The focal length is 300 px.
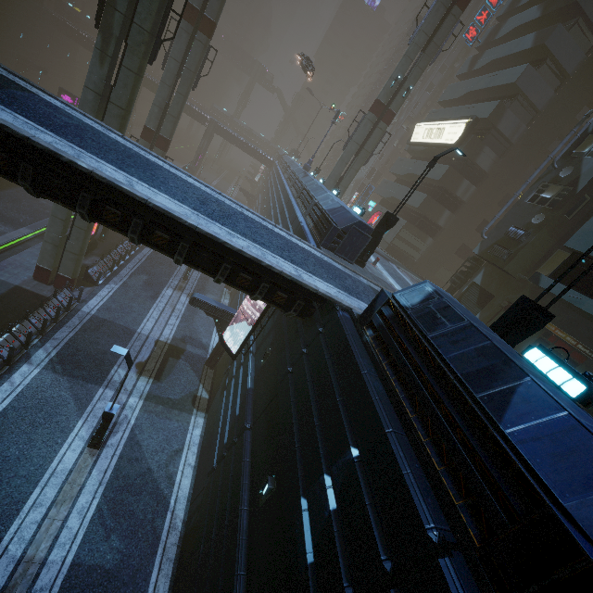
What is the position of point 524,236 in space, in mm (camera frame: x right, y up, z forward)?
(13035, 3411, 16922)

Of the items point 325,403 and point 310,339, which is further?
point 310,339

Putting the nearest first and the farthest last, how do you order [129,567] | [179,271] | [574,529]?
[574,529], [129,567], [179,271]

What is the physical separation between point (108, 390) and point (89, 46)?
2347 inches

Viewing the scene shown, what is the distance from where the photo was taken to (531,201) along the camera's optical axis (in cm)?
1797

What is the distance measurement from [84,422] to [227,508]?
8.85 meters

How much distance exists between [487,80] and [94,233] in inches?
1500

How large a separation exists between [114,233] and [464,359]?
31409 mm

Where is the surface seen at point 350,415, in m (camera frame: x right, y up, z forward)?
(1.22, -2.67, 6.65)

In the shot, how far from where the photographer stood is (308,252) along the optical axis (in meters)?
11.9

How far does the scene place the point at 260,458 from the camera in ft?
31.3

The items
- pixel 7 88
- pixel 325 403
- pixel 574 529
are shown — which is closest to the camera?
pixel 574 529

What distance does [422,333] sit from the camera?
6.38 meters

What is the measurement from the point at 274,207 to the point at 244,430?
77.9 ft

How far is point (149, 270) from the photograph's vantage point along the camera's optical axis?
87.5ft

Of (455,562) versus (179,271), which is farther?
(179,271)

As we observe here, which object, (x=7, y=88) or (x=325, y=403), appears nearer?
(x=325, y=403)

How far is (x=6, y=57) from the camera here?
4162 cm

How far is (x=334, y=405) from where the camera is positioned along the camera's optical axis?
704 cm

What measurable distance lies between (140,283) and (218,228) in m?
19.3

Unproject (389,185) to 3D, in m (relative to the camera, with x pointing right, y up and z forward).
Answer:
(11.45, 13.62, 36.47)

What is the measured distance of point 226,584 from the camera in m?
7.67

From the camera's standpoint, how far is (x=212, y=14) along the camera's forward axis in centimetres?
2159
